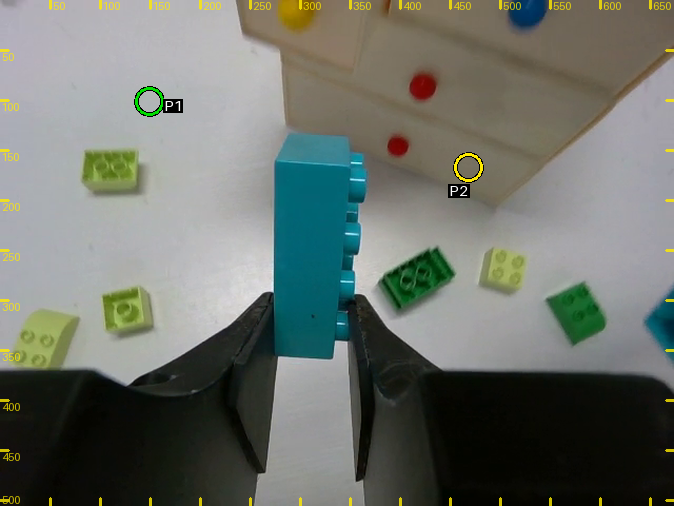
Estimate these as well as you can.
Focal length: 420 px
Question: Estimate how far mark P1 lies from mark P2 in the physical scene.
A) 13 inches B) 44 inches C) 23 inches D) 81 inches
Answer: A

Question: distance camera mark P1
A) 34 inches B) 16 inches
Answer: B

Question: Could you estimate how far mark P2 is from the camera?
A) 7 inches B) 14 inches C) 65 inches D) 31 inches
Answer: B

